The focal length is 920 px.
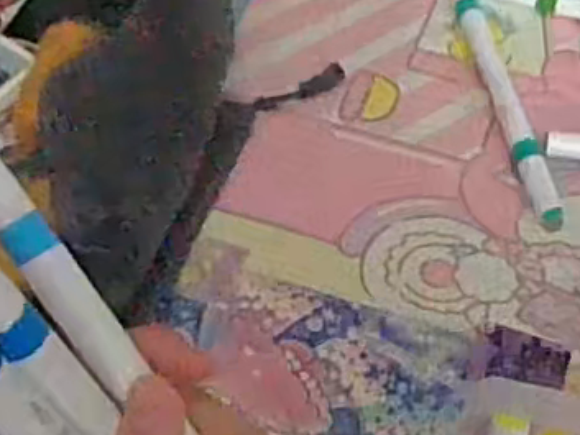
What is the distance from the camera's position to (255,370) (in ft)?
1.211

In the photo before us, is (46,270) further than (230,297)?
No

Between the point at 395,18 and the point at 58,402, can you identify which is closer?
the point at 58,402

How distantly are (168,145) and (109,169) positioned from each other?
0.099 ft

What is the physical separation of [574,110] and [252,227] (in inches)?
6.36

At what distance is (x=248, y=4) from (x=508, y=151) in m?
0.160

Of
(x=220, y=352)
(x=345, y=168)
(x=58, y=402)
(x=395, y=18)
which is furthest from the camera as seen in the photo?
(x=395, y=18)

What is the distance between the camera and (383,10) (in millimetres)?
484

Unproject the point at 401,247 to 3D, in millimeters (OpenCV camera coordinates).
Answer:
(50, 13, 400)

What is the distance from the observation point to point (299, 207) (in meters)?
0.415

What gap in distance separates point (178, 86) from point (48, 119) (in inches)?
2.38

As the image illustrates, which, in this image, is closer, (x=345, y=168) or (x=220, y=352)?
(x=220, y=352)

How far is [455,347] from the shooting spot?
369mm

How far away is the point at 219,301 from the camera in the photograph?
1.274ft

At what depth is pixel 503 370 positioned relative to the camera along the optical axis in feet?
1.185

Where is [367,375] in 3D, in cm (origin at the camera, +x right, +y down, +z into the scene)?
(3.2, 6.4, 36.6)

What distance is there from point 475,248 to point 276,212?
0.090m

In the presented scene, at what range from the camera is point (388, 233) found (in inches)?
15.92

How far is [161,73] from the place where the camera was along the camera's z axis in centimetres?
44.3

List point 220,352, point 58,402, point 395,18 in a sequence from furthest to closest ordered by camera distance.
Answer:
1. point 395,18
2. point 220,352
3. point 58,402

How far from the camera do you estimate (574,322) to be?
0.370m

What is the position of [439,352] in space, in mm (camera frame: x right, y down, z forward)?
(61, 55, 368)

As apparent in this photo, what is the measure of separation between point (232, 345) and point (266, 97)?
131 millimetres
